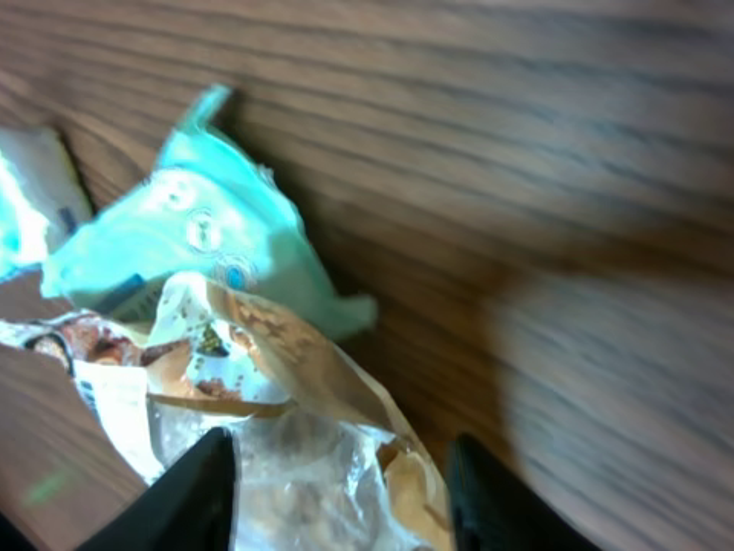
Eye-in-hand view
How far laterally do the gripper fingers have to travel to be aligned with the teal packet at x=207, y=221 in cm?
4.0 left
quick one: wrist camera frame, up or down for the fingers to point at the teal packet at x=207, y=221
up
How deep is the teal packet at x=207, y=221 relative to the fingertips, in the gripper's pointing direction in cm? Number only.
5.8
